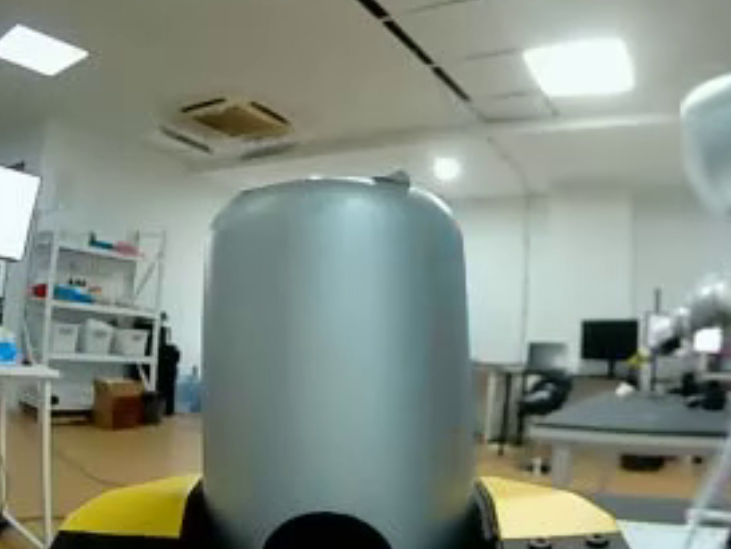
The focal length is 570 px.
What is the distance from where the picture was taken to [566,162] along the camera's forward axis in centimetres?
448.7

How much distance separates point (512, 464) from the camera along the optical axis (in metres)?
4.215

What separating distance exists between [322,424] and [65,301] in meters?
4.647

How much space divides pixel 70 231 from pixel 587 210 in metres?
4.518

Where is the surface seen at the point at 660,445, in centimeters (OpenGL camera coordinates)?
(81.1, -48.2, -136.7)

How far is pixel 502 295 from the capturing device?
5057 mm

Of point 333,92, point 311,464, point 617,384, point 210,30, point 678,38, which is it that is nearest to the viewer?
point 311,464

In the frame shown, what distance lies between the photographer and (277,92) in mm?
3810

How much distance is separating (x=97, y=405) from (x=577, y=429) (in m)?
3.830

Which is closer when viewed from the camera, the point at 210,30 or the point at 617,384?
the point at 210,30

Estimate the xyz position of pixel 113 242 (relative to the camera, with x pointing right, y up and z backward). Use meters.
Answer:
(-2.253, 0.268, -4.729)

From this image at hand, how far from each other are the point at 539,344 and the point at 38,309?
423.7 cm

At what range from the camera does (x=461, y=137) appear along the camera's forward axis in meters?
4.229

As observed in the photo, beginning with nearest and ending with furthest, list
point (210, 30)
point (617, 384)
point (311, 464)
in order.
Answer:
point (311, 464)
point (210, 30)
point (617, 384)

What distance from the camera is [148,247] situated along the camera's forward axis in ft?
16.388

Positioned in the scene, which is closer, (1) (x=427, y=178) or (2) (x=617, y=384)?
(2) (x=617, y=384)

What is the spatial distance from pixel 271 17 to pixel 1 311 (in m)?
3.569

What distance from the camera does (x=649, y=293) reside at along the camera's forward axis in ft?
14.535

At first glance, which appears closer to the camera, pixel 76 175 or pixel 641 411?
pixel 641 411

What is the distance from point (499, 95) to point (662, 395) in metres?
2.266

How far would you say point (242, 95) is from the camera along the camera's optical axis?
3.871 m

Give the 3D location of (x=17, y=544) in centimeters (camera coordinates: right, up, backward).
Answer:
(-134.4, -108.6, -173.0)

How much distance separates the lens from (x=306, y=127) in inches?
175.66
